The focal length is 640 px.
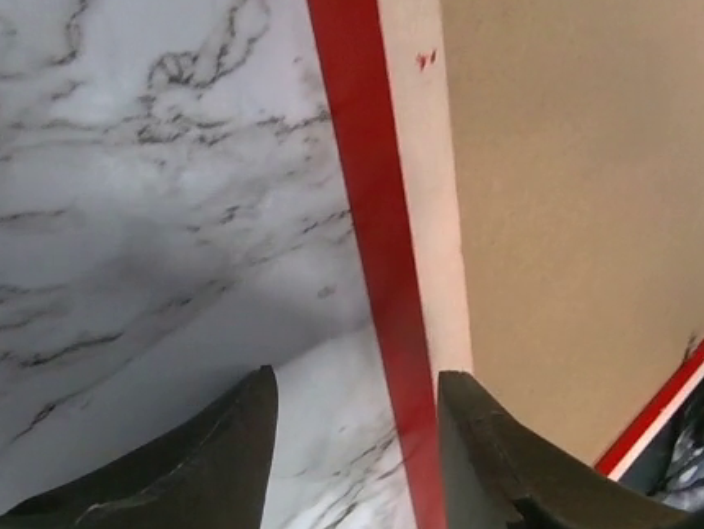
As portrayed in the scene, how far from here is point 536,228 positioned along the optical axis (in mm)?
195

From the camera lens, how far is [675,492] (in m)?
0.475

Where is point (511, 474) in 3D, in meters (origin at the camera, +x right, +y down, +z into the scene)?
(0.022, 0.028, 0.084)

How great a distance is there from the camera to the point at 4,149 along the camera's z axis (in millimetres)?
100

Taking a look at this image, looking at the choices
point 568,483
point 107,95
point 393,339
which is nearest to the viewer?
point 568,483

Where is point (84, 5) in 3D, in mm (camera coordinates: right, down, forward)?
(-40, -39, 101)

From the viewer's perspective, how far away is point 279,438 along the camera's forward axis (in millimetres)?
125

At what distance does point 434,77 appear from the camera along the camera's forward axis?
0.436 feet

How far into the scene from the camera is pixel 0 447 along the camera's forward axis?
0.115 m

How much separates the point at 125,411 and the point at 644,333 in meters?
0.251

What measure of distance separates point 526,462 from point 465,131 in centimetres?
9.1

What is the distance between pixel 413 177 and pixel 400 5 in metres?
0.035

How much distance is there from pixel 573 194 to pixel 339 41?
107mm

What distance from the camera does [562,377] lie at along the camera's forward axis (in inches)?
9.76

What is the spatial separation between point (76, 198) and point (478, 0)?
9.4 centimetres

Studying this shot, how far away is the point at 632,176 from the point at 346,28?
14.7 centimetres

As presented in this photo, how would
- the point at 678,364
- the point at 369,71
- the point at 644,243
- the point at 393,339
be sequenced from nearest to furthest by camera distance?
the point at 369,71, the point at 393,339, the point at 644,243, the point at 678,364

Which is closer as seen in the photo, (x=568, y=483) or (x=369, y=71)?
(x=568, y=483)

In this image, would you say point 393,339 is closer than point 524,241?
Yes

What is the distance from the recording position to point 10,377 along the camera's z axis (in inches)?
4.40

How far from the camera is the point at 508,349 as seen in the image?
8.31 inches

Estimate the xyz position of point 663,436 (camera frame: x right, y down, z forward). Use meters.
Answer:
(0.205, 0.113, 0.402)

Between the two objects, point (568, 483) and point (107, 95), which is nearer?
point (568, 483)
